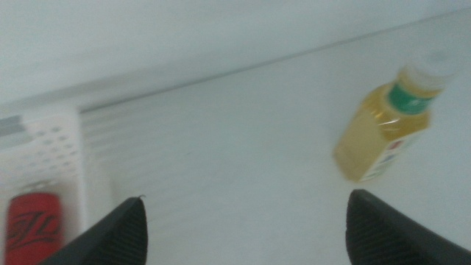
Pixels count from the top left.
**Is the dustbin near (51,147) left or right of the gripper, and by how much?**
Measured sideways from the fingers, the position of the dustbin near (51,147) is 19.8 cm to the left.

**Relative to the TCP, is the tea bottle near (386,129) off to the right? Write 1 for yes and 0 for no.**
1

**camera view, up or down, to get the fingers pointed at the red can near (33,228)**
Going by the hand-eye camera, the hand must shift toward the red can near (33,228) down.

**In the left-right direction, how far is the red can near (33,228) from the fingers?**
Compared with the fingertips, the red can near (33,228) sits off to the side by 20.9 cm to the left.

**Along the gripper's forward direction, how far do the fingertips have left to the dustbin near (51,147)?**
The axial distance from the jaws to the dustbin near (51,147) is 22.6 cm.

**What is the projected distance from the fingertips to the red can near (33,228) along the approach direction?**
The fingertips would draw level with the red can near (33,228) after a forward move of 18.3 cm.

